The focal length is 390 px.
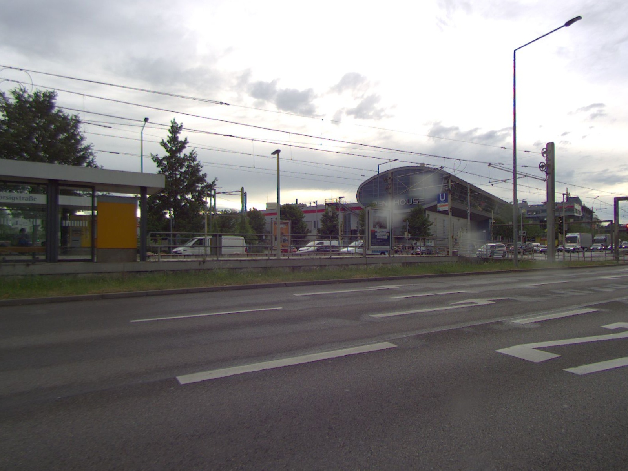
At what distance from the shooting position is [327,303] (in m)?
8.47

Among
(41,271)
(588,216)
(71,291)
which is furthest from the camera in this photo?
(588,216)

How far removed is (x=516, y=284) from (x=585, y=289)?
71.4 inches

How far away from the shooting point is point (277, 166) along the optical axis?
49.0ft

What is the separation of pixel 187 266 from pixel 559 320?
1048 cm

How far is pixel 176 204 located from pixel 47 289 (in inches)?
1101

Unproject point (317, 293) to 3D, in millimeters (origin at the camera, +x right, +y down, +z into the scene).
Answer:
(89, 1447, 10065)

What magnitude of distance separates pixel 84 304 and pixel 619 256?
110ft

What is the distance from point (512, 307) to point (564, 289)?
4.21 metres

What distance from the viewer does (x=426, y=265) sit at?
16.4 metres

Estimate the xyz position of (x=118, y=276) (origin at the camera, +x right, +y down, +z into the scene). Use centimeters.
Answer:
(-565, 113, 1122)

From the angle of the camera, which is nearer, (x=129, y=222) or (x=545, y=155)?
(x=129, y=222)

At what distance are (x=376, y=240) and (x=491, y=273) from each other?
4924 millimetres

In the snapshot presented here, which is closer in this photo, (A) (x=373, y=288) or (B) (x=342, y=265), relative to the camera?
(A) (x=373, y=288)

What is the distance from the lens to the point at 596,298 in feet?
31.1

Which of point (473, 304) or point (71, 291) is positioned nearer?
point (473, 304)

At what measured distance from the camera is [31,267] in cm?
1069

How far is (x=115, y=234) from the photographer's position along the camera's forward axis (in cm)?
1198

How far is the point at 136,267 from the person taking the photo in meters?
12.1

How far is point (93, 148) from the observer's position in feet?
102

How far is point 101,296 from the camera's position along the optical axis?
30.5ft

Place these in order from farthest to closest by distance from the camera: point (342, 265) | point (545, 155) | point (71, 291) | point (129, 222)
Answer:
point (545, 155), point (342, 265), point (129, 222), point (71, 291)

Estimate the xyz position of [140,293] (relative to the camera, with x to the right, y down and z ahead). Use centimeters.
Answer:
(-433, 139, 970)
